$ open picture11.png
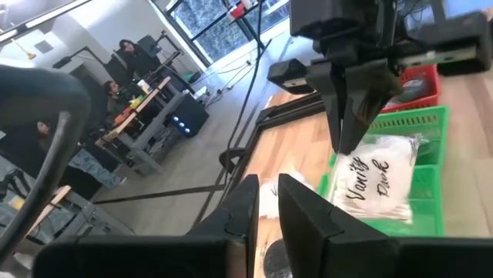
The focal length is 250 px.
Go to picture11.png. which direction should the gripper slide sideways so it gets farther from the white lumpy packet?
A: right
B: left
B
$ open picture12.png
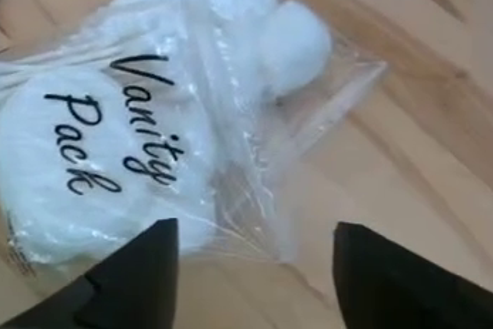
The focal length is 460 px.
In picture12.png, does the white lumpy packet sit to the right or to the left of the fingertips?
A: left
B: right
A
